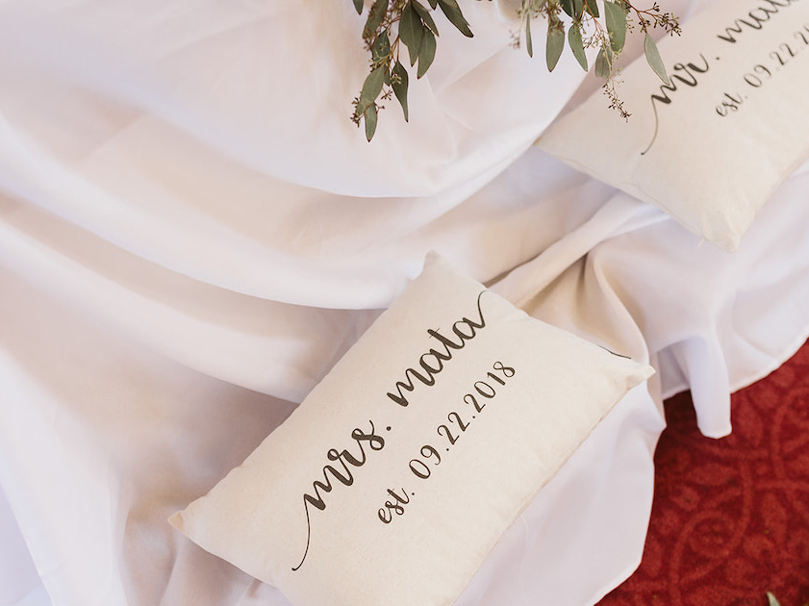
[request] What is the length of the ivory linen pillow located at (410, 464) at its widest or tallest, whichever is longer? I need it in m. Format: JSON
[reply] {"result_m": 0.45}
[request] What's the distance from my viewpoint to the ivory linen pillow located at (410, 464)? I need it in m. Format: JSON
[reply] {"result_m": 1.57}
